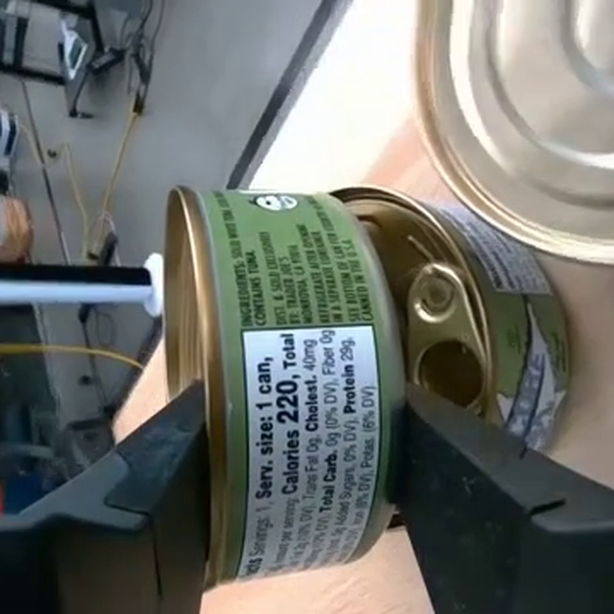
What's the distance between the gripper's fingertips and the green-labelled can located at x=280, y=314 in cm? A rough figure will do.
3 centimetres.
